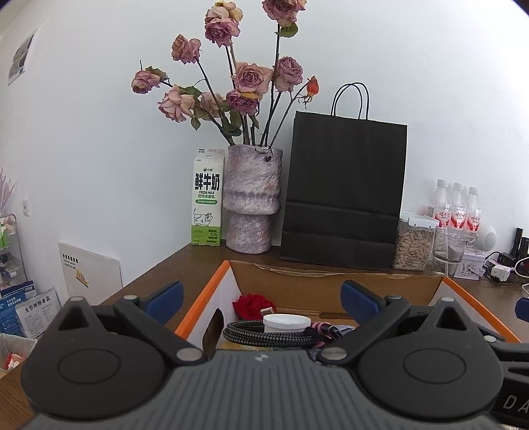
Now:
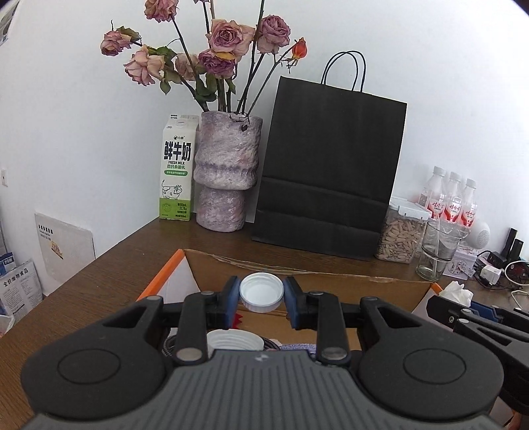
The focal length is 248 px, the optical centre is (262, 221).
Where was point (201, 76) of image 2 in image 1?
[226, 113]
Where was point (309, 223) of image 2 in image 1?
[330, 241]
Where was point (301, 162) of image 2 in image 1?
[320, 186]
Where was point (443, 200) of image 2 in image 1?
[449, 209]
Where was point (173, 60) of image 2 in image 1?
[199, 98]
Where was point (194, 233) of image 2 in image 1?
[225, 256]
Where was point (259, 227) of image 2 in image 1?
[286, 248]
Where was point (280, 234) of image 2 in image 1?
[305, 252]
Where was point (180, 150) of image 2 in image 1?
[210, 180]
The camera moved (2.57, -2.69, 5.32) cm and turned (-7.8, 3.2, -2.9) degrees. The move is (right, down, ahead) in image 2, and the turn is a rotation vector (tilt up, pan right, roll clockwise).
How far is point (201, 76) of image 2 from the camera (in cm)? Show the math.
In image 1: (226, 113)
Lens distortion: too large to triangulate
Estimated depth ≈ 43.6 cm
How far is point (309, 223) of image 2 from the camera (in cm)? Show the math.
In image 1: (330, 241)
Lens distortion: small
Without the rotation = (330, 241) rotated by (7.8, -3.2, 2.9) degrees = (315, 210)
Shift in y = 210 − 223 = -13 px
Pixels from centre = 210 − 221 = -11 px
Depth = (focal length × move down − pixels from centre × move ahead) / shift = (248 × (-2.69) − (-11) × 5.32) / (-13) = (-667.12 − (-58.52)) / (-13) = -608.6 / (-13) = 46.8 cm
